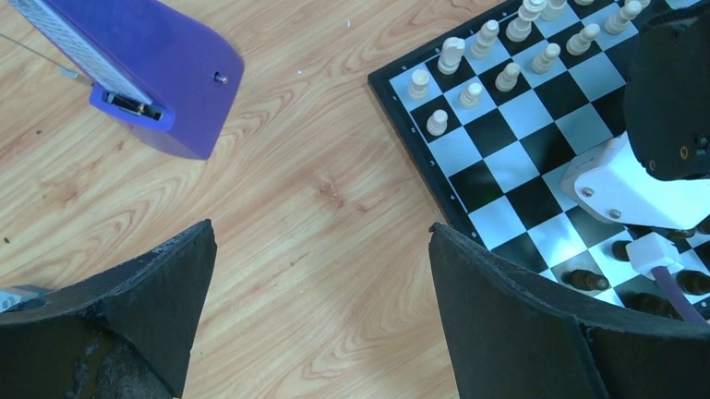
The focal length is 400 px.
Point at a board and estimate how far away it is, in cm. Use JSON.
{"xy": [493, 164], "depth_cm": 31.6}
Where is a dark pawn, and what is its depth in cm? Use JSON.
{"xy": [586, 280], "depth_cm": 28.6}
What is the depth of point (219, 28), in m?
0.390
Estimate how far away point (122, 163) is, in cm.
38.1
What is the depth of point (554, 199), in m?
0.306
